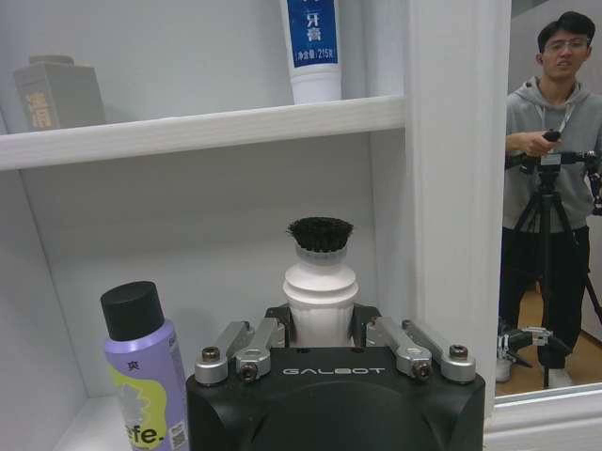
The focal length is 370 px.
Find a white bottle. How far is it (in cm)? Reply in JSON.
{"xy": [310, 21], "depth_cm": 21.8}
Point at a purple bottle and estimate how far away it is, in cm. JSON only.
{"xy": [141, 348], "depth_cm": 22.8}
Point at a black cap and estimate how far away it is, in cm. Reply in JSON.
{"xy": [133, 310], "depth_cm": 22.8}
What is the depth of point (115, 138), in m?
0.19
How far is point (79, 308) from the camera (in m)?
0.31
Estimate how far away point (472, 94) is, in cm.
18.2
